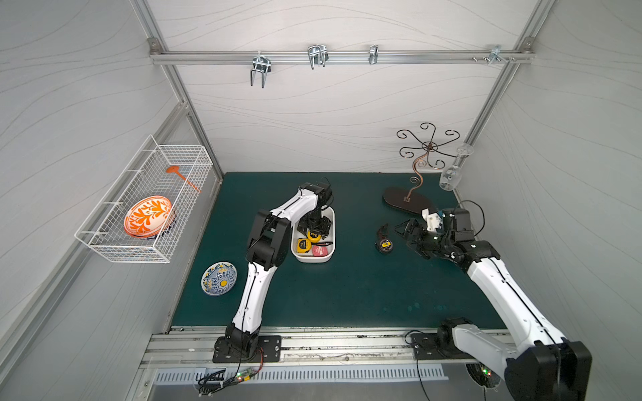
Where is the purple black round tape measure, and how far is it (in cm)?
(386, 244), 94.4 cm
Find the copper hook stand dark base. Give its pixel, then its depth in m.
(412, 199), 1.109 m
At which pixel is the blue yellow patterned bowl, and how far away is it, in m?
(221, 276), 0.885 m
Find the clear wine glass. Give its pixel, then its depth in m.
(449, 176), 0.905 m
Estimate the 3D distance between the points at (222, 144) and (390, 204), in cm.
81.0
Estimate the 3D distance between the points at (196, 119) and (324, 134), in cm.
52.9
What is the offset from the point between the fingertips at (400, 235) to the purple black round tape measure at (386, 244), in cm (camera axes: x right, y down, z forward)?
-1.4, 5.7, 13.8
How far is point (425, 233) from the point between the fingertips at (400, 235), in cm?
10.5
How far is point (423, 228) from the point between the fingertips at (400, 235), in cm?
10.9
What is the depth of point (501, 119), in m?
0.940
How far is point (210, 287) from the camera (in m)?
0.848
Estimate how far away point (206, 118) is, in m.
1.012
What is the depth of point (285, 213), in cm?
64.0
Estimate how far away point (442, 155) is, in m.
0.861
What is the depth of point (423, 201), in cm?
110.8
